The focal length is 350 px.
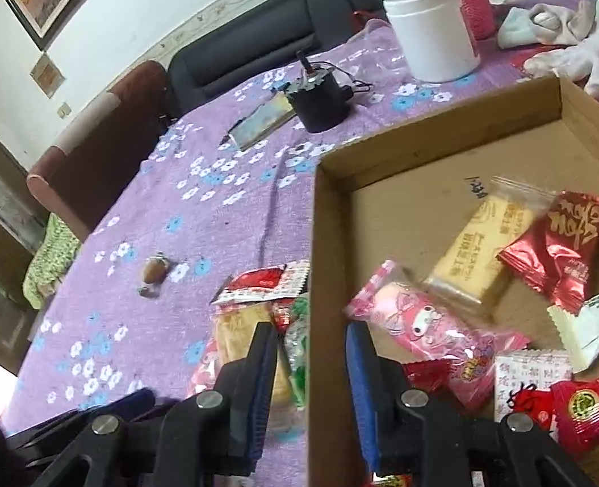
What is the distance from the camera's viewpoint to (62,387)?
315mm

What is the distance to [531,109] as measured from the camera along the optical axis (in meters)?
0.204

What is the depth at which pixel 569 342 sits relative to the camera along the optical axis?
0.369 feet

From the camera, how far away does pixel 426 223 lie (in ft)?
0.705

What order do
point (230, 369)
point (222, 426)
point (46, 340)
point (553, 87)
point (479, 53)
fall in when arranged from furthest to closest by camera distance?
point (46, 340) > point (479, 53) > point (553, 87) > point (230, 369) > point (222, 426)

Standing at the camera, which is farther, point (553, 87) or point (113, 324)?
point (113, 324)

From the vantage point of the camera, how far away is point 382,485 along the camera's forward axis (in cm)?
11.9

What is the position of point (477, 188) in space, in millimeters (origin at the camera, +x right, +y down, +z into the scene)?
(118, -37, 209)

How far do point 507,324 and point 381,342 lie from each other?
0.069 m

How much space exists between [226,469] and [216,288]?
9.06 inches

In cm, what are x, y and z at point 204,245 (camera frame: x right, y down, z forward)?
(-9.4, 0.2, 33.9)

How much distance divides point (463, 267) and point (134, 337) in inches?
11.49

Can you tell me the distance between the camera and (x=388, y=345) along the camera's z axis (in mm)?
177

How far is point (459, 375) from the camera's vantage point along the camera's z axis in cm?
13.1

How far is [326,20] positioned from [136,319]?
1.305 metres

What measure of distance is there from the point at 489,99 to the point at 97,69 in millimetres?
2373

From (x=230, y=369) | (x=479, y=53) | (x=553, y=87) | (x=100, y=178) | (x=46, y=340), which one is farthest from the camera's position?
(x=100, y=178)

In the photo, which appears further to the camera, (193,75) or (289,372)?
(193,75)

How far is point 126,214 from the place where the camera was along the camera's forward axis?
51.9cm

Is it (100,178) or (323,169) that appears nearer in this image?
(323,169)

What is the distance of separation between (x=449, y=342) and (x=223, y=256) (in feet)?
0.722

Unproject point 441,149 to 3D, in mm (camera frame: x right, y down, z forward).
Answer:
(106, -71, 239)

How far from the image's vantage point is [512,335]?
129mm
